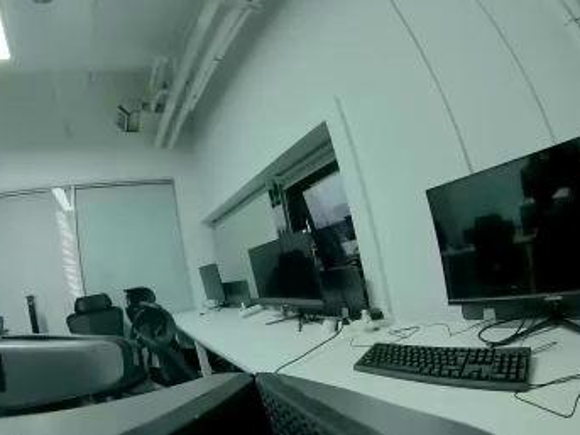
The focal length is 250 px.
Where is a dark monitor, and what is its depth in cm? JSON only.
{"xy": [283, 264], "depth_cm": 135.3}
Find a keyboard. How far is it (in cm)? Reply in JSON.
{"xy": [452, 366], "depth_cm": 47.6}
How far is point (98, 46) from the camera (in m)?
2.114
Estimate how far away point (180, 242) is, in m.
3.047
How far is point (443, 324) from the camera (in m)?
0.786
